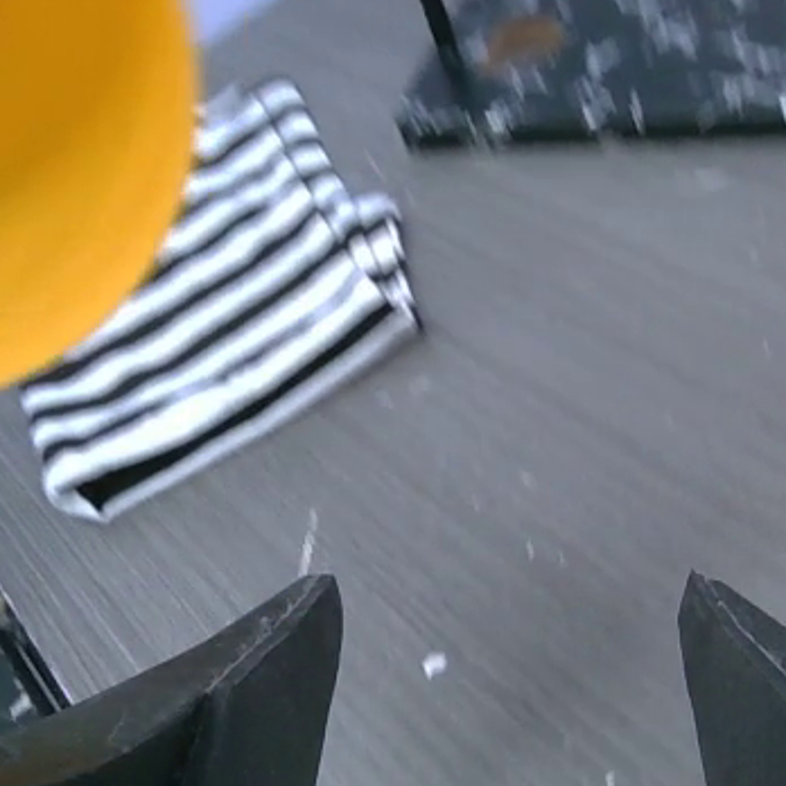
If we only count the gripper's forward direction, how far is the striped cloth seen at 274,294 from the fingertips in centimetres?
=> Around 28.8cm forward.
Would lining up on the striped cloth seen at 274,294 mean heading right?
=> No
